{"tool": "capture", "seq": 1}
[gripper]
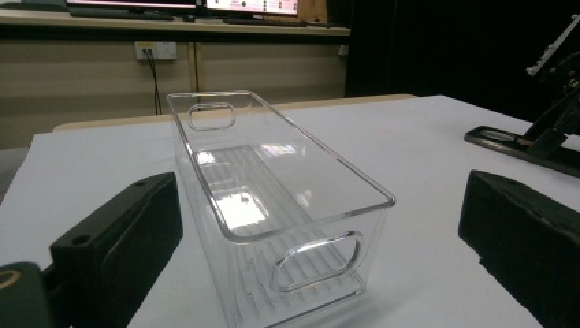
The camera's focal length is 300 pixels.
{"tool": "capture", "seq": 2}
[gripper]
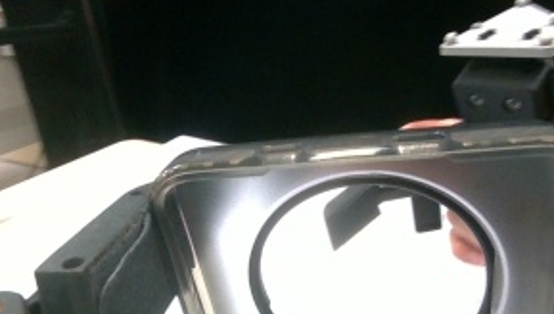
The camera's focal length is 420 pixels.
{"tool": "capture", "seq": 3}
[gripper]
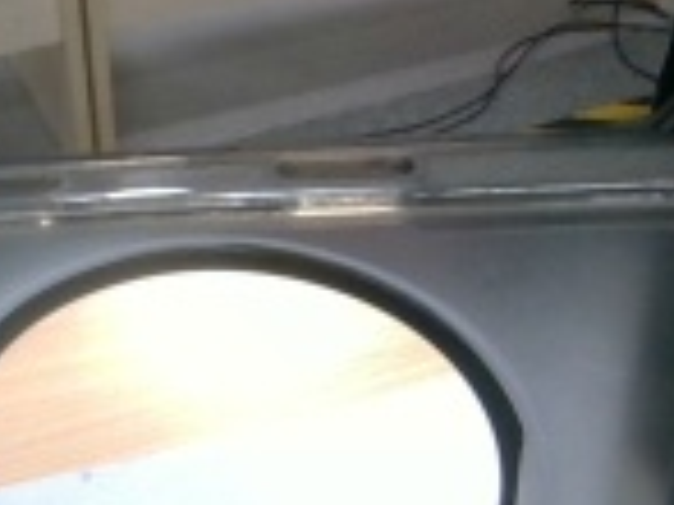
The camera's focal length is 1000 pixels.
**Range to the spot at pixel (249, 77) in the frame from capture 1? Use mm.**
1699 mm

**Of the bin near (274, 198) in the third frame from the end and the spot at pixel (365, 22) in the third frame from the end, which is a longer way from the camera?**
The spot at pixel (365, 22) in the third frame from the end

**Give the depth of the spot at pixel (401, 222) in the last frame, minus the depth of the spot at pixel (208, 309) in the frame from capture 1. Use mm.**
-111 mm

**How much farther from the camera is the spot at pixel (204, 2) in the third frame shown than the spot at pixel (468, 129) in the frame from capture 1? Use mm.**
955 mm

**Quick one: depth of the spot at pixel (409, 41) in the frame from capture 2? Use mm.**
1132 mm

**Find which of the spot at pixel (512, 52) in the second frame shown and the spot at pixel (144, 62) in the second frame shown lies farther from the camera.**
The spot at pixel (144, 62) in the second frame shown

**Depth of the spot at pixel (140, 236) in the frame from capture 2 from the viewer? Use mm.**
78 mm

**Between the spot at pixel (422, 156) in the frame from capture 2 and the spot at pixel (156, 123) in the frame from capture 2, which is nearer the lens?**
The spot at pixel (422, 156) in the frame from capture 2

